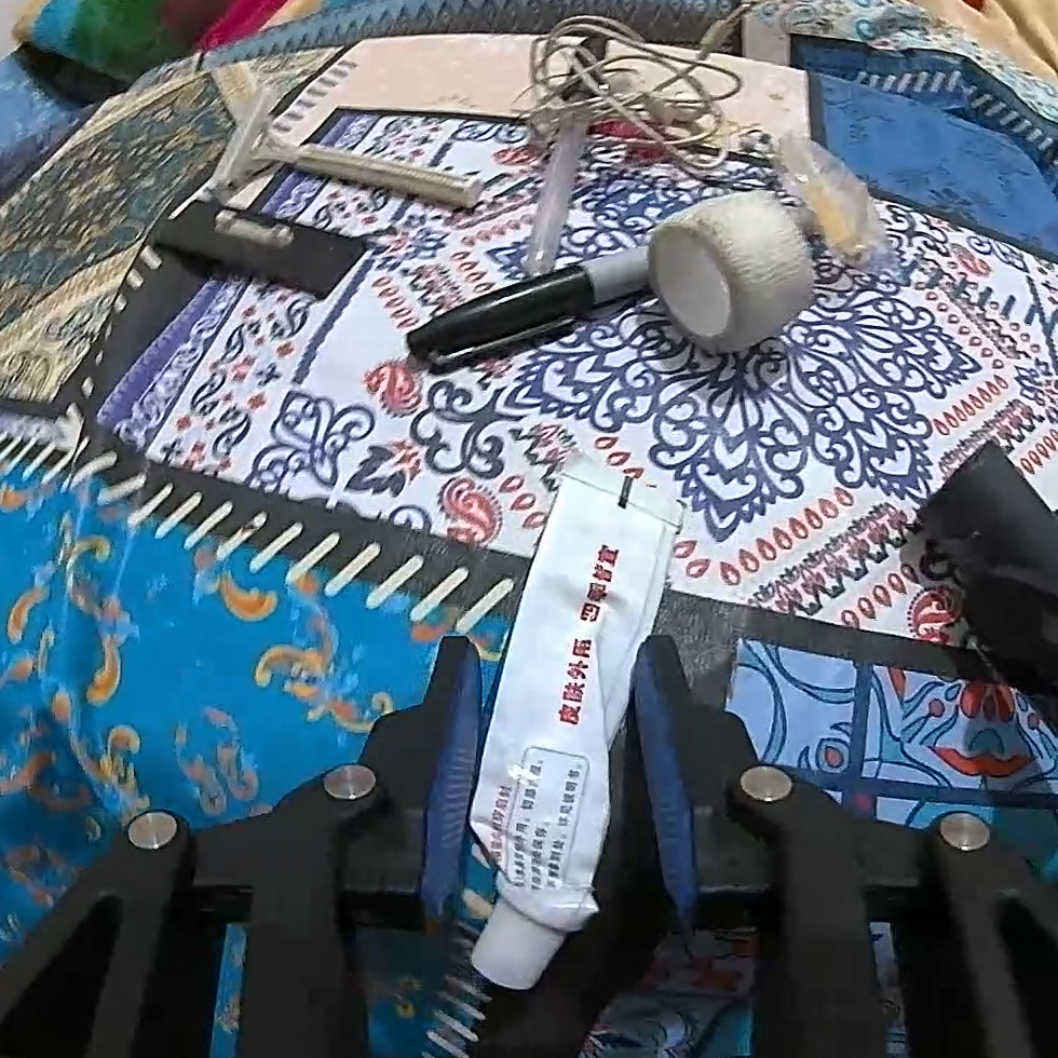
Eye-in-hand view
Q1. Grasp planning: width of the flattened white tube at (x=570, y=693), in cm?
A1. About 2.2 cm.

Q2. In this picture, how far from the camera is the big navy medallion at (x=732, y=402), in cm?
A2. About 15.8 cm.

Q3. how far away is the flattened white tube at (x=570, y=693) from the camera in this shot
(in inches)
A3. About 4.5 in.

